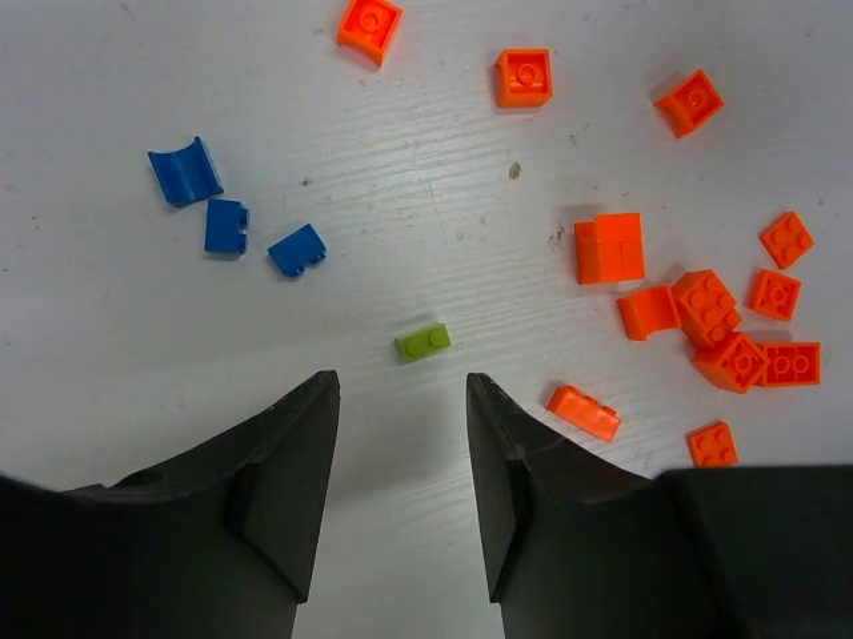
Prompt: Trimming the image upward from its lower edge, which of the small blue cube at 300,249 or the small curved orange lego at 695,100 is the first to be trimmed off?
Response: the small blue cube

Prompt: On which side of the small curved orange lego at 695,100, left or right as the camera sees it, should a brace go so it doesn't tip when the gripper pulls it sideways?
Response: left

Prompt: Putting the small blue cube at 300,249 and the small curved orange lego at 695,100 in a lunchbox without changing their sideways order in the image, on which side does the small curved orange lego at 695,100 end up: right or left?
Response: right

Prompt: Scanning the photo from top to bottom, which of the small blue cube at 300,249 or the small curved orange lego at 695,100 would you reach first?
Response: the small curved orange lego

